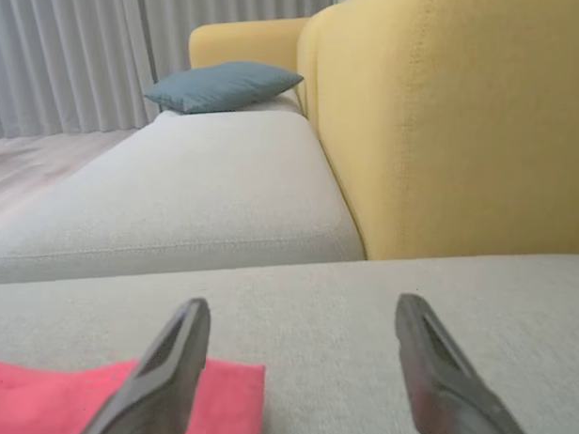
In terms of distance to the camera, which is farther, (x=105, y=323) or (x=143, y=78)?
(x=143, y=78)

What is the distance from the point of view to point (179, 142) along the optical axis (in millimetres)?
1102

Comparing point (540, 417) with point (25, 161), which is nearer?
point (540, 417)

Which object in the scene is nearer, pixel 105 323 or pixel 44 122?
pixel 105 323

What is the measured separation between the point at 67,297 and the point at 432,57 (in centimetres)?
43.0

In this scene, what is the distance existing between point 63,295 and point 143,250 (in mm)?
207

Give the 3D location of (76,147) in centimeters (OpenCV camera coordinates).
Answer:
(-143.8, -46.7, 321.8)

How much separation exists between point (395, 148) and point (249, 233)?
21.8 cm

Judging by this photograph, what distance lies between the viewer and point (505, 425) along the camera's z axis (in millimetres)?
70

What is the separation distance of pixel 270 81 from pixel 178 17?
2.186 m

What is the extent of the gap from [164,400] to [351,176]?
0.736 m

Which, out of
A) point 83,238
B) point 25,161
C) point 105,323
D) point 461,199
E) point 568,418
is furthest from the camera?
point 25,161

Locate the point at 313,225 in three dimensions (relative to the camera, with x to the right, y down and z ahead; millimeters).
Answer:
(33, 13, 647)

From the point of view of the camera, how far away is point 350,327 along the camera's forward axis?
0.325 meters

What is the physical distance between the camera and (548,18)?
1.576 feet

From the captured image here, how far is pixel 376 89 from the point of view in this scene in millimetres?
587

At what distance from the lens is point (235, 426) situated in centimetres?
20.8

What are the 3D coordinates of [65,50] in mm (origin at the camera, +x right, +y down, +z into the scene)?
(-1649, -1219, 3575)

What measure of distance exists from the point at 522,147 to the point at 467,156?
60mm

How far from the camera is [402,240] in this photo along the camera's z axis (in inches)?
22.83

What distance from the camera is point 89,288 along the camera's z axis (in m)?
0.423

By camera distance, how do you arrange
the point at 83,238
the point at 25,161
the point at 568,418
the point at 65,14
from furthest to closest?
the point at 65,14, the point at 25,161, the point at 83,238, the point at 568,418

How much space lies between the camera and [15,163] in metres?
2.794
